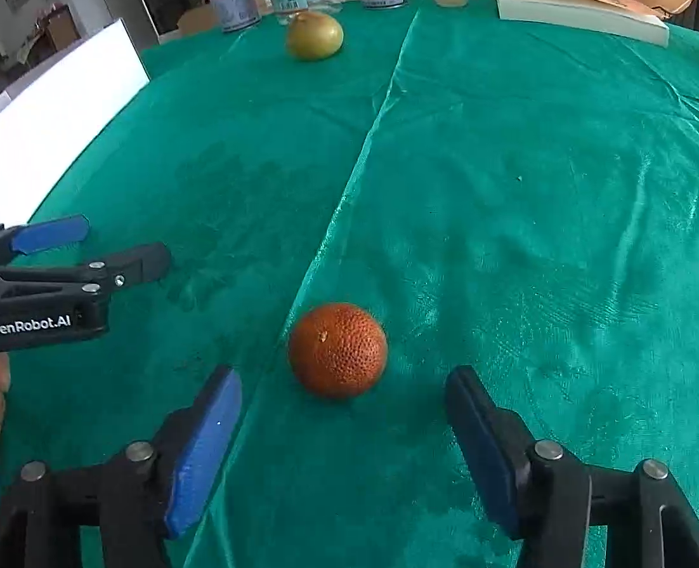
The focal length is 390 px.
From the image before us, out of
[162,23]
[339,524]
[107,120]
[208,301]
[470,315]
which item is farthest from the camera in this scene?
[162,23]

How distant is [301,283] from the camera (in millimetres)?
165

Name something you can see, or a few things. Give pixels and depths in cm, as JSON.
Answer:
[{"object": "glossy green cloth", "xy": [558, 217], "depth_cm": 15.9}, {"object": "green fruit", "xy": [315, 36], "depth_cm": 28.7}, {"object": "orange fruit", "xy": [337, 351], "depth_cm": 11.5}]

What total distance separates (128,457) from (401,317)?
0.346 ft

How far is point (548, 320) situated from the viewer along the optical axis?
0.132 m

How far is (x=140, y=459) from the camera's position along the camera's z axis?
67mm

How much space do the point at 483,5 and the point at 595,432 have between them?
0.472 m

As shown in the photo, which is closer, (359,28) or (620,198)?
(620,198)

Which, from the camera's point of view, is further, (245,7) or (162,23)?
(162,23)

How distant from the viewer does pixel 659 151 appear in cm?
17.2

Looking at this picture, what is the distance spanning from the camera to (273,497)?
4.48 inches

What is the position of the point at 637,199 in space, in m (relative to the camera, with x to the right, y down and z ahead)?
(0.146, -0.041, 0.155)

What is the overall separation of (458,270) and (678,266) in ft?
0.349

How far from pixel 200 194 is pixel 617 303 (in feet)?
0.738

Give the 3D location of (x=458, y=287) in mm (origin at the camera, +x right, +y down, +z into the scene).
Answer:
(42, 1, 148)

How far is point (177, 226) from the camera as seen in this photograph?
0.677 feet

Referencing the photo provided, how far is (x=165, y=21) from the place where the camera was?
101.96 inches

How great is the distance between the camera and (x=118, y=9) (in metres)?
3.028
